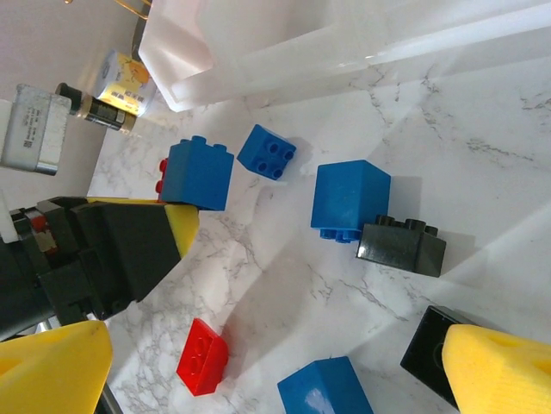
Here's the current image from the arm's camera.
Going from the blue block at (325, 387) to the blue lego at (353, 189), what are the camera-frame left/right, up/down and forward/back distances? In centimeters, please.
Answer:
right by 1.7; up by 10.0; forward by 1.4
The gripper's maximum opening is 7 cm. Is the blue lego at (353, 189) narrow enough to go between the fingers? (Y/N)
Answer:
Y
